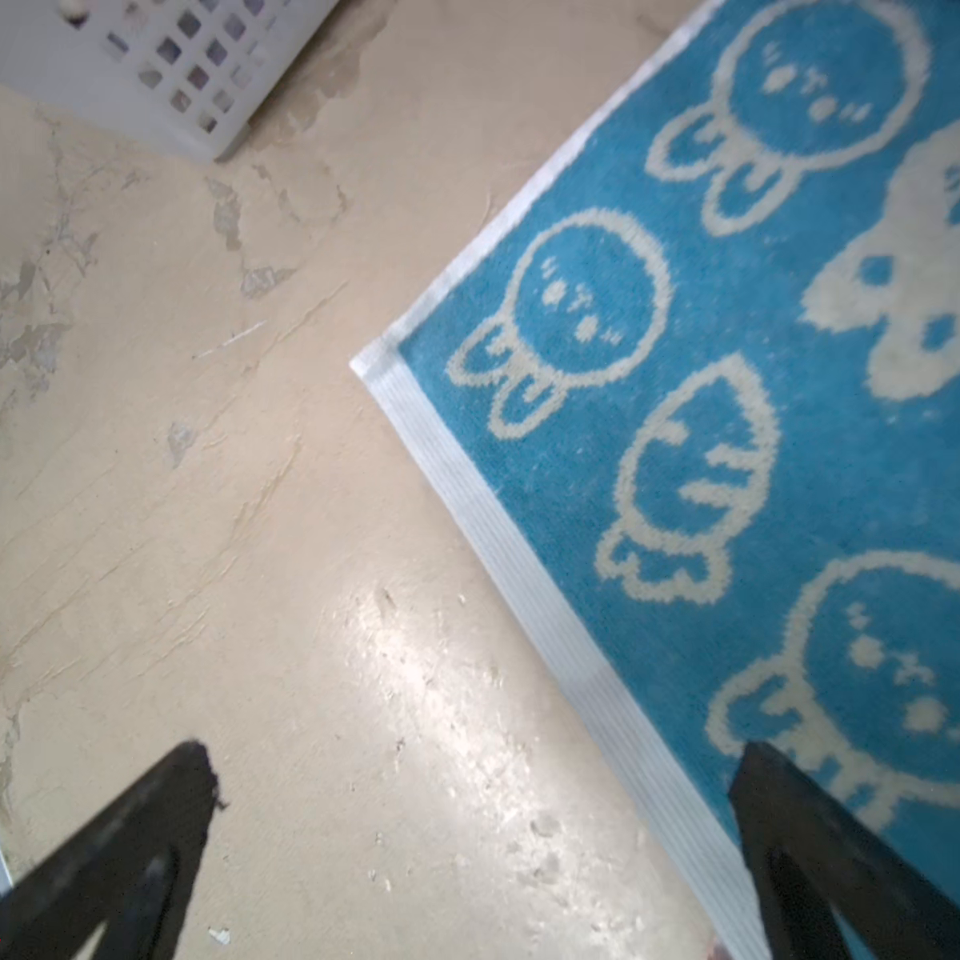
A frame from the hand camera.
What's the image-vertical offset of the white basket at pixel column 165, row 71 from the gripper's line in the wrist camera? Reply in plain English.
Just 12.0 cm up.
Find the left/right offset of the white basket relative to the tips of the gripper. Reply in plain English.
10.4 cm to the left, approximately.
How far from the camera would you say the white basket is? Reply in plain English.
Close to 18.7 cm.
